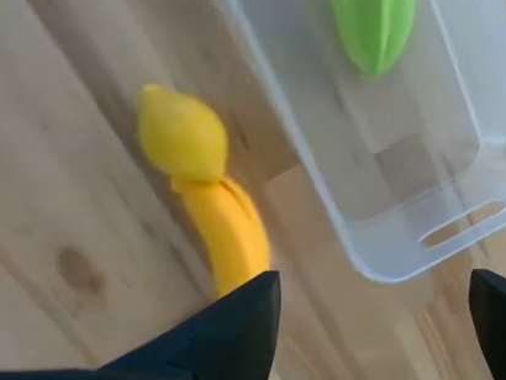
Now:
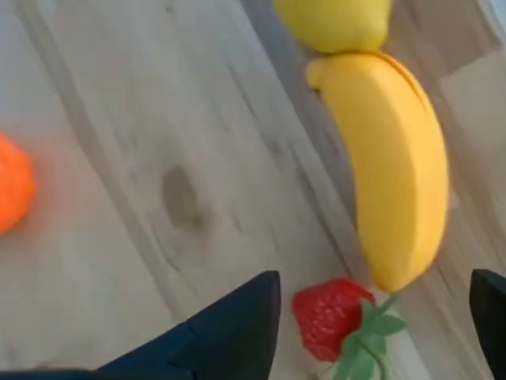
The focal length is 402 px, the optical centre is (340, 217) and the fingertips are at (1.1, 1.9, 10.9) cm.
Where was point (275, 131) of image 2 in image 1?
[149, 219]
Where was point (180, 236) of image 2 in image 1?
[79, 295]
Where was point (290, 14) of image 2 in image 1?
[155, 152]
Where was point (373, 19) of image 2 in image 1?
[215, 167]
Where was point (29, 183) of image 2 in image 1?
out of view
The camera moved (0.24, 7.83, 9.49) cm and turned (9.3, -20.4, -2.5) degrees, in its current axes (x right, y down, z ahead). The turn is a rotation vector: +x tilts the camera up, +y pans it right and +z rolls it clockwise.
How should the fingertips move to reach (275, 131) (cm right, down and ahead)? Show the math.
In image 1: (149, 219)
Lens distortion: small
Corrected for the turn = (149, 219) rotated by (-9.3, 20.4, 2.5) degrees = (302, 278)
Shift in y = 278 - 131 = 147 px
Pixels from centre = 278 - 217 = 61 px
Depth = (focal length * move down - pixels from centre * move ahead) / shift = (402 * 7.83 - 61 * 9.49) / 147 = (3147.66 - 578.89) / 147 = 2568.77 / 147 = 17.5 cm
Right of the camera = (x - centre x) * depth / focal length = (275 - 340) * 17.5 / 402 = -2.8 cm
Down from the camera = (y - centre y) * depth / focal length = (131 - 217) * 17.5 / 402 = -3.7 cm
From the fingertips = (right, down, depth) - fingertips = (-2.8, -3.7, 17.5) - (1.1, 1.9, 10.9) = (-3.9, -5.6, 6.6) cm
Would the fingertips close on that exact spot? no
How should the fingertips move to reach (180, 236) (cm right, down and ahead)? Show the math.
In image 1: (79, 295)
Lens distortion: small
Corrected for the turn = (79, 295) rotated by (-9.3, 20.4, 2.5) degrees = (240, 342)
Shift in y = 342 - 236 = 106 px
Pixels from centre = 342 - 217 = 125 px
Depth = (focal length * move down - pixels from centre * move ahead) / shift = (402 * 7.83 - 125 * 9.49) / 106 = (3147.66 - 1186.25) / 106 = 1961.41 / 106 = 18.5 cm
Right of the camera = (x - centre x) * depth / focal length = (180 - 340) * 18.5 / 402 = -7.4 cm
Down from the camera = (y - centre y) * depth / focal length = (236 - 217) * 18.5 / 402 = 0.9 cm
From the fingertips = (right, down, depth) - fingertips = (-7.4, 0.9, 18.5) - (1.1, 1.9, 10.9) = (-8.5, -1.0, 7.6) cm
Would the fingertips close on that exact spot? no
